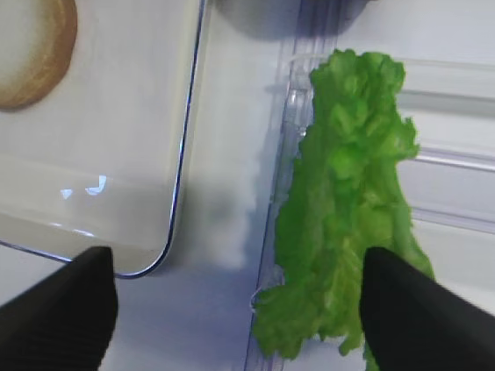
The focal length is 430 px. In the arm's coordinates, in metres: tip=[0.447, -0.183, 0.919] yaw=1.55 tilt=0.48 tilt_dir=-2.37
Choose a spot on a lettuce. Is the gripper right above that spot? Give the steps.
Lettuce: pixel (351, 124)
Going straight down, the gripper lands at: (311, 218)
Gap right in the picture ≈ 0.029 m
Gap up in the picture ≈ 0.042 m
Picture right, in the arm's axes = (cos(yaw), sin(yaw)) = (cos(1.55), sin(1.55)) = (0.021, 1.000)
Picture up, in the arm's axes = (-sin(yaw), cos(yaw)) = (-1.000, 0.021)
Move = gap right × picture right + gap up × picture up = 0.029 × (0.021, 1.000) + 0.042 × (-1.000, 0.021) = (-0.041, 0.030) m
Goal = tip + move = (0.447, -0.183) + (-0.041, 0.030) = (0.406, -0.153) m
Length of the move = √((-0.041)² + 0.030²) = 0.051 m
Lined up (within 0.02 m)? 0.051 ≥ 0.02, so no
